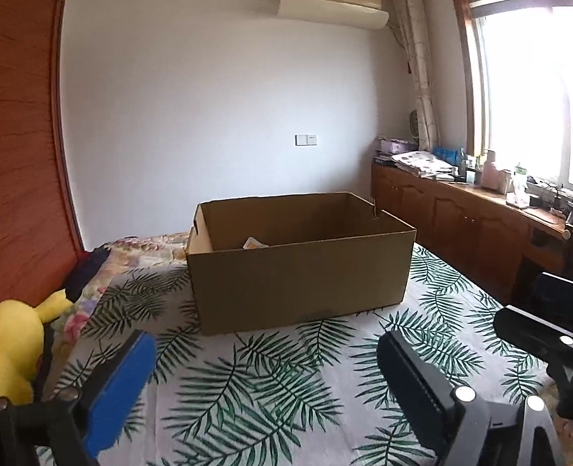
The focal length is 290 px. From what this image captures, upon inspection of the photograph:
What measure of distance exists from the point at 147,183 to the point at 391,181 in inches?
74.88

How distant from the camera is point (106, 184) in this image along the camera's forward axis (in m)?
1.917

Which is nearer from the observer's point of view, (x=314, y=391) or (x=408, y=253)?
(x=314, y=391)

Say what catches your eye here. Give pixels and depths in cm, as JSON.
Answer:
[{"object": "open cardboard box", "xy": [297, 286], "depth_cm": 35.7}, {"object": "leaf-print bedspread", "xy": [270, 391], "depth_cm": 27.2}]

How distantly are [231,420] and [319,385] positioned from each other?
0.339 ft

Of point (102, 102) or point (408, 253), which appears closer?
point (408, 253)

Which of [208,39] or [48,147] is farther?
[208,39]

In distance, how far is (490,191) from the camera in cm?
139.9

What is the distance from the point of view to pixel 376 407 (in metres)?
0.242

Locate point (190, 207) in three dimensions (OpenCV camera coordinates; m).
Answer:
(-0.755, -0.208, 2.171)

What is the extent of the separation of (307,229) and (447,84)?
2.021 meters

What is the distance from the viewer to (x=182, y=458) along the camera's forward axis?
18.5 centimetres

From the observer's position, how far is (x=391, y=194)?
2.167m

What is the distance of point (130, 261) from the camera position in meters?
1.082

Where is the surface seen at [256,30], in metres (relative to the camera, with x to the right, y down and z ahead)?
(-0.201, -1.571, 1.798)

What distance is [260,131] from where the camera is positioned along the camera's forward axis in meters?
2.100

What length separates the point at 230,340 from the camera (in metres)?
0.350

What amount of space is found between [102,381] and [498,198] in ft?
5.682
